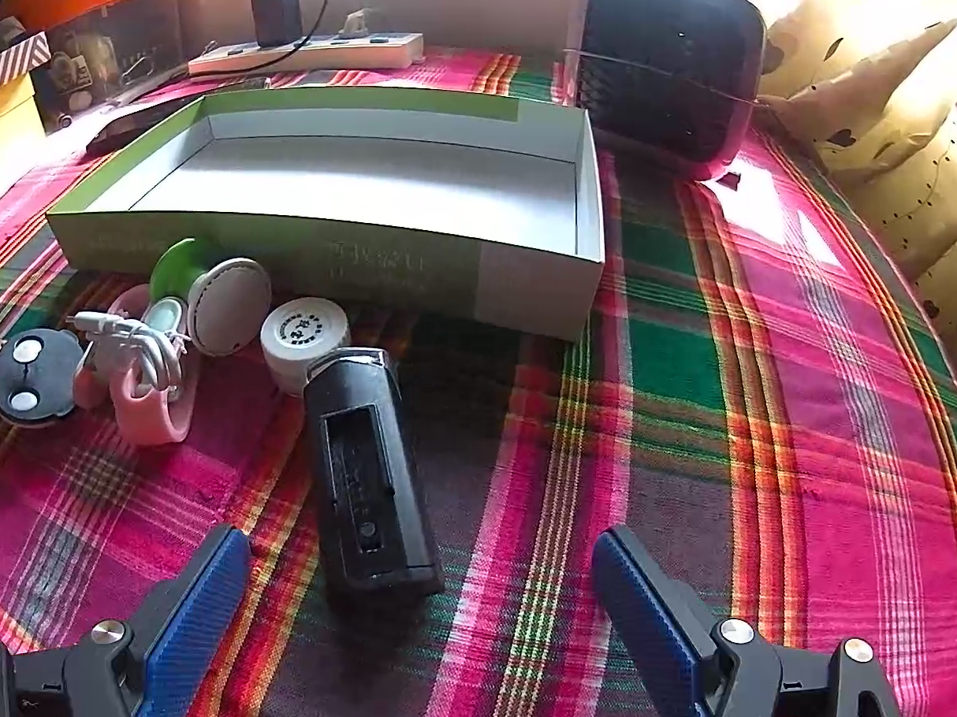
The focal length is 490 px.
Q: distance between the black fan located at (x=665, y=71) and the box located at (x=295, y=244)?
22.5 cm
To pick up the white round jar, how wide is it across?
2.9 cm
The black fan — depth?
19.6 cm
